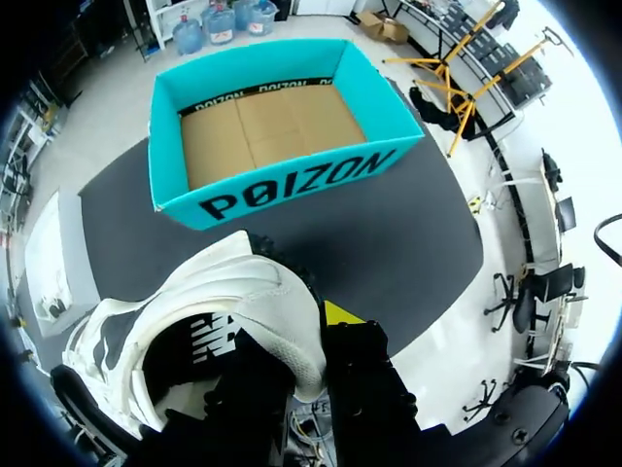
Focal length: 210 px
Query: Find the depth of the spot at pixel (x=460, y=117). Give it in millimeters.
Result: 1466 millimeters
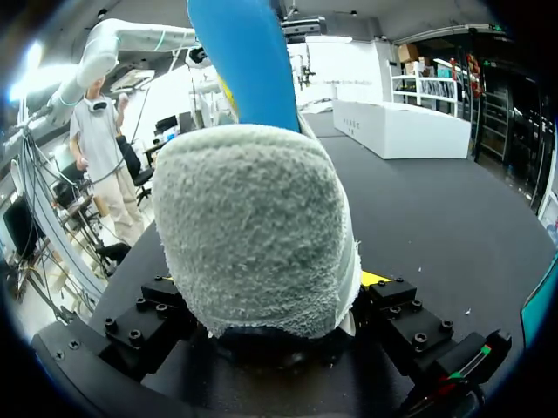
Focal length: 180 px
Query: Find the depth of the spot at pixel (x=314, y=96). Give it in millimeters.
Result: 3288 millimeters
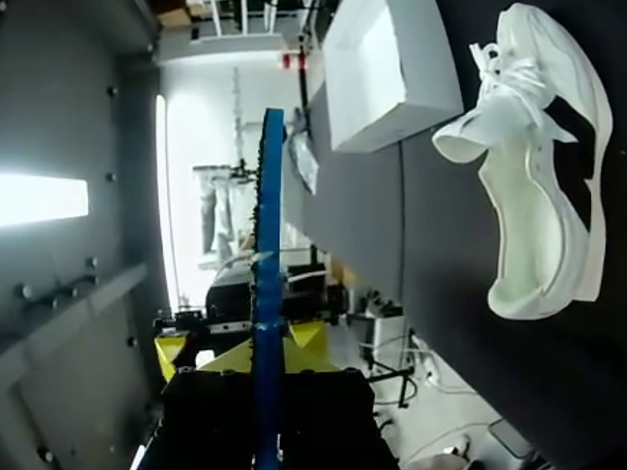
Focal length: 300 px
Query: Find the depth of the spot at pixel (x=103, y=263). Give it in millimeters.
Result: 3529 millimeters
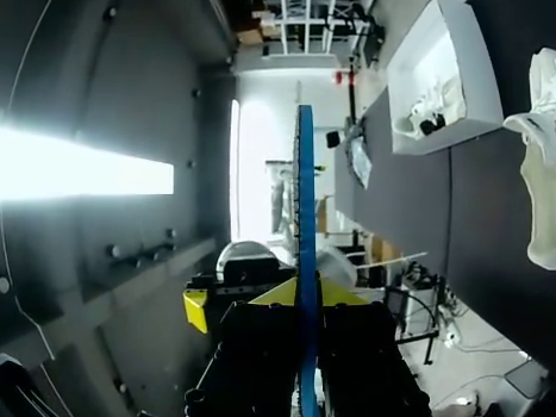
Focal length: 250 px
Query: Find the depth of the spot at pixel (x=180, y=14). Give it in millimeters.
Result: 2907 millimeters
